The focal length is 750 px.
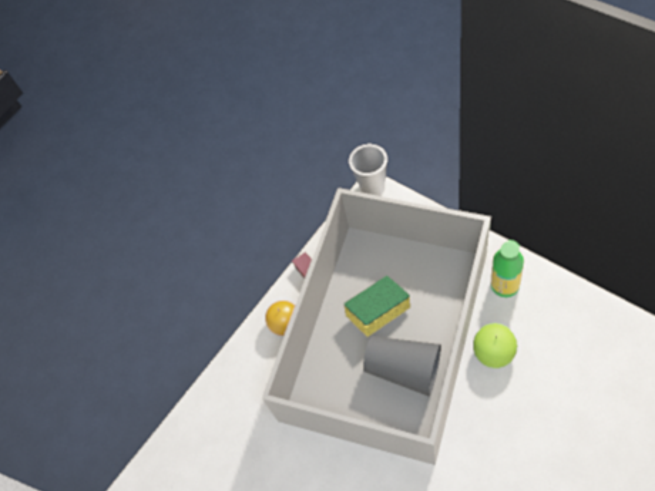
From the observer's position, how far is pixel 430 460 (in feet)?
3.71

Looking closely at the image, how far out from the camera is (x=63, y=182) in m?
2.65

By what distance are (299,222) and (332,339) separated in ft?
3.88

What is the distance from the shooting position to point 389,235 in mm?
1356

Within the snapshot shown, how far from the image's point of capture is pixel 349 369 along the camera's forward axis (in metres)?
1.24

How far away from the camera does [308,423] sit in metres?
1.17

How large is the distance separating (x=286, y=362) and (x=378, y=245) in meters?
0.29

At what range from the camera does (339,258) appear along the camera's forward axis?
134.9 centimetres

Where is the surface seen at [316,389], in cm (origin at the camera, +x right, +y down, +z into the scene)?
(-1.7, 23.5, 123.6)

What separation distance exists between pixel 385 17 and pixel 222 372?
1921mm

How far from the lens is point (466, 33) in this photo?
1.51 meters

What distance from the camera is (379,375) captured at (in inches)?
46.48

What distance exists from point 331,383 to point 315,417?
122 millimetres

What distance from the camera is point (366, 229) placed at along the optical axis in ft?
4.48

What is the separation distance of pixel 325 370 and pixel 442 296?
235 mm

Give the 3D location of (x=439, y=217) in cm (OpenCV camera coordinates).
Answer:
(18.5, -4.7, 124.6)

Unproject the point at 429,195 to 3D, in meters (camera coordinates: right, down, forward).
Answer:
(0.327, -0.160, 2.410)
